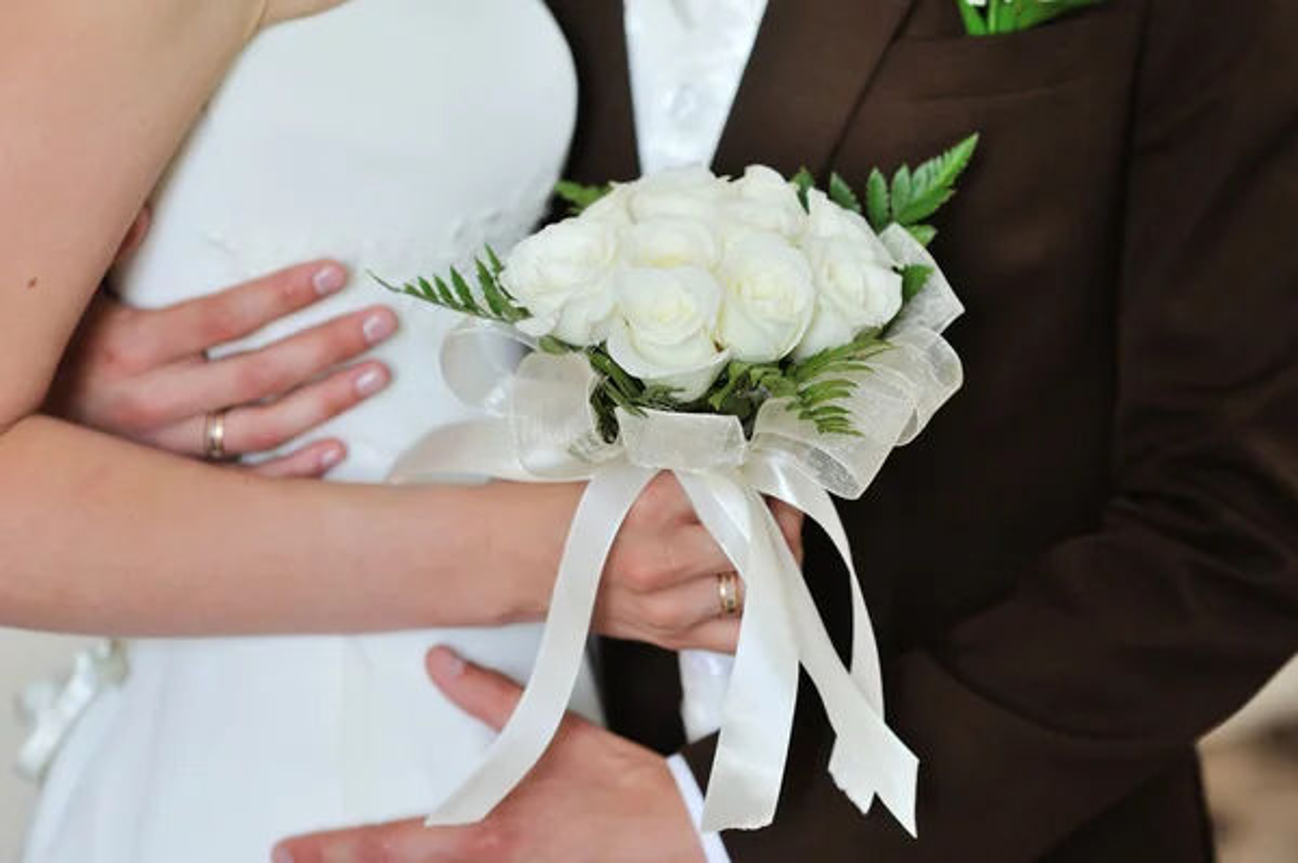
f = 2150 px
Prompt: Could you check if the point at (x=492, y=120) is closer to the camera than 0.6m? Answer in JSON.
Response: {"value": false}

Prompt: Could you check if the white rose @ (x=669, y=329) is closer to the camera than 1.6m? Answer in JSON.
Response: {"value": true}

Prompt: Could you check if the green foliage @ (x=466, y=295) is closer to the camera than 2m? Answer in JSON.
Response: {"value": true}

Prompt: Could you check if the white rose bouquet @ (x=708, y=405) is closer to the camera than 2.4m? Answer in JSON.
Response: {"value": true}

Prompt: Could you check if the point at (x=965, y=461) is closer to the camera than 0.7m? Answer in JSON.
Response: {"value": false}

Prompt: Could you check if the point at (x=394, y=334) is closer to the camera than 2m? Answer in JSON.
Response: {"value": true}

